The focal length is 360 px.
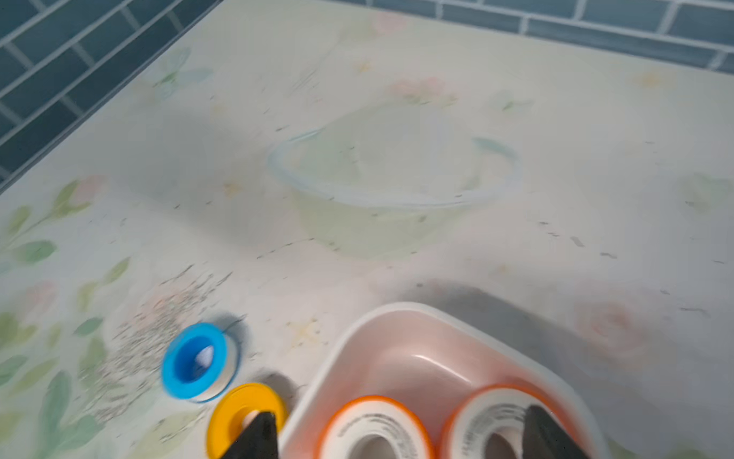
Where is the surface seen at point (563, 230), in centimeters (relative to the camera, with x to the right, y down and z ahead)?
(17.7, 0.1, 31.3)

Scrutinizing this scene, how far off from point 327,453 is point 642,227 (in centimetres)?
30.2

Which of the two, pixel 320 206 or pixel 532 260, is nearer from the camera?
pixel 532 260

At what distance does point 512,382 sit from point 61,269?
0.46m

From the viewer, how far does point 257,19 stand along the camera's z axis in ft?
1.97

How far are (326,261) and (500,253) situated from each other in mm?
160

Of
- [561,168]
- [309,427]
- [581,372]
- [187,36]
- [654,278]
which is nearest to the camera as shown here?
[309,427]

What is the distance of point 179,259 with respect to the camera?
15.04 inches

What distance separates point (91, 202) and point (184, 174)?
0.12 meters

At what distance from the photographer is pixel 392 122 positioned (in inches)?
16.56

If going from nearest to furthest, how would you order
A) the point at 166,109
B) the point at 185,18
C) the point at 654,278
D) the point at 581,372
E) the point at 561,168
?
1. the point at 581,372
2. the point at 654,278
3. the point at 561,168
4. the point at 166,109
5. the point at 185,18

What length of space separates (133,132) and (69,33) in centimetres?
17.7

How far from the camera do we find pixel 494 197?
343 mm

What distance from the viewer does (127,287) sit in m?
0.38

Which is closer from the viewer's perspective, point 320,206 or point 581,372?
point 581,372

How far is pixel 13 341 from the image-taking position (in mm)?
373

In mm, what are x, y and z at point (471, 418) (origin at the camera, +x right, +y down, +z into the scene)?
(62, 103, 212)

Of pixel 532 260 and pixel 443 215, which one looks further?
pixel 443 215

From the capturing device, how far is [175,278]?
1.216 feet

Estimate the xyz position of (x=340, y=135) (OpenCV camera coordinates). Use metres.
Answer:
(-0.029, -0.103, 0.425)

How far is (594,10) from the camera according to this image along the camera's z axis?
41.0 centimetres

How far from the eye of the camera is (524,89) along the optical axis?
40.8 centimetres

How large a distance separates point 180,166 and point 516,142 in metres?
0.39
